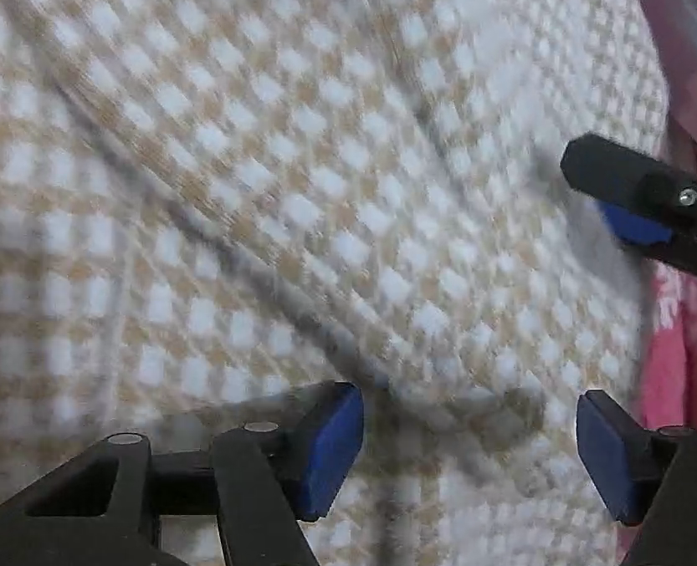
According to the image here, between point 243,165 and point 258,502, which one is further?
point 243,165

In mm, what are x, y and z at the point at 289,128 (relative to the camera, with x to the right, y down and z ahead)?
(-15, -36, 146)

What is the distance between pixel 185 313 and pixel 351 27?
8.6 centimetres

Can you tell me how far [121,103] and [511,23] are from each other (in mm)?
151

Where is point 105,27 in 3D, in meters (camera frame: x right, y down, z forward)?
(-0.053, -0.051, 0.116)

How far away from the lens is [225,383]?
0.137 metres

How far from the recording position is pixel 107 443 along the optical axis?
10.0cm

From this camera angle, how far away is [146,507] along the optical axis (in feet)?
0.277

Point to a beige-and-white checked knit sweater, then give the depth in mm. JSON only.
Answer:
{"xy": [201, 58], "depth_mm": 133}

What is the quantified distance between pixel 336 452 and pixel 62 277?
0.207 ft

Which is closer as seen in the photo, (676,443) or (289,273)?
(676,443)

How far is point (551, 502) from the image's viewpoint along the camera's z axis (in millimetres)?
210

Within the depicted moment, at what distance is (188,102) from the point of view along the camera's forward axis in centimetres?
13.0

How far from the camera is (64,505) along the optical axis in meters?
0.083

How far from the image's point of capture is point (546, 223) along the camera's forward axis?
21.2 centimetres

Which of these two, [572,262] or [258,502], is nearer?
[258,502]

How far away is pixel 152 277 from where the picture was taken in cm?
12.8

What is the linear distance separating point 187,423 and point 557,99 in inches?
7.33
